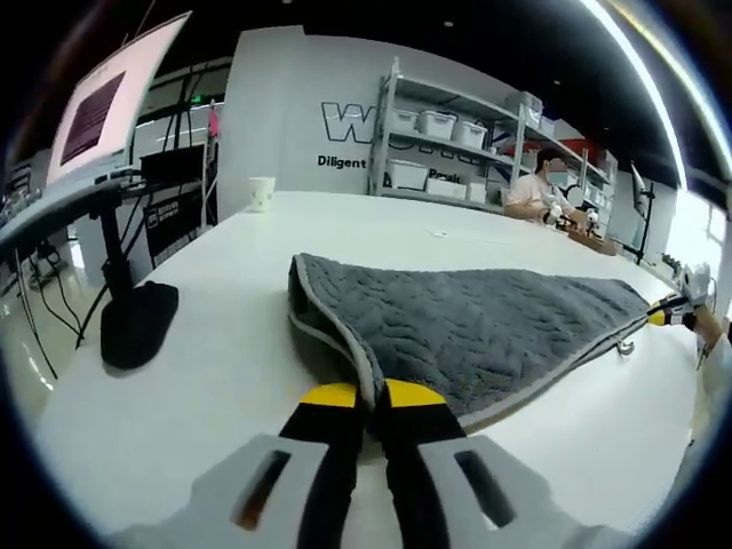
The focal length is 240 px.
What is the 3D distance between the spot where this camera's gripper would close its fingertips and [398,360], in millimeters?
19

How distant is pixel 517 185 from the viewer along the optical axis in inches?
53.89

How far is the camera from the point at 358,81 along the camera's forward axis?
6.748ft

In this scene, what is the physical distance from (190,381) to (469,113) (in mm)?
3337

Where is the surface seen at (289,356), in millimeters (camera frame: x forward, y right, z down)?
(151, -55, 55)

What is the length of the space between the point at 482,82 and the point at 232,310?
11.889ft

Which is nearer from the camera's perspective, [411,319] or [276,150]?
[411,319]

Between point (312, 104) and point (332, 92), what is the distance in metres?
0.26

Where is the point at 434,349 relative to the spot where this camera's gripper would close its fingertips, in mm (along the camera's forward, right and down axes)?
(20, 42, -3)

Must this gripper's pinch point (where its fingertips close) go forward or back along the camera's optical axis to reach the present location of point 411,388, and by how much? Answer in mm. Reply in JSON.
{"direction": "back", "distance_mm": 28}

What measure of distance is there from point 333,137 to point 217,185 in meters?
1.36

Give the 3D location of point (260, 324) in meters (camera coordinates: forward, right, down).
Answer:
(0.177, -0.089, 0.040)

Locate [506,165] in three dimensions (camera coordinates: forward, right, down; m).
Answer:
(2.592, 1.788, -1.446)

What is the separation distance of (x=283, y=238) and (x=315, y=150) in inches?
93.73

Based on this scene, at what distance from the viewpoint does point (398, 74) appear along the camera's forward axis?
1593 millimetres

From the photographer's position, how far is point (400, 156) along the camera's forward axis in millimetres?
2529

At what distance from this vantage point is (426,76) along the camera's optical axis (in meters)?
2.11

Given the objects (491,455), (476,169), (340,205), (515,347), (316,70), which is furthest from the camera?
(476,169)

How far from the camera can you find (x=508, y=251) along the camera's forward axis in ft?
1.57

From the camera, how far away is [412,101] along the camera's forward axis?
2213 mm

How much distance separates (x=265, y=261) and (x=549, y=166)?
1.77 metres

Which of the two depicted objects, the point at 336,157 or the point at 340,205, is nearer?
the point at 340,205

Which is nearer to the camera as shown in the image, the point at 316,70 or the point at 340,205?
the point at 340,205

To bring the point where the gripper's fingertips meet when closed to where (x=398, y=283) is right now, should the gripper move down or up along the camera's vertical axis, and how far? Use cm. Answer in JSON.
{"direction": "up", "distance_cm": 4.3}

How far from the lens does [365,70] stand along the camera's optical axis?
200.0cm

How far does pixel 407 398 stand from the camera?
0.289 ft

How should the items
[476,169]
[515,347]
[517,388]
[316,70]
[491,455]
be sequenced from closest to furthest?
[491,455] → [517,388] → [515,347] → [316,70] → [476,169]
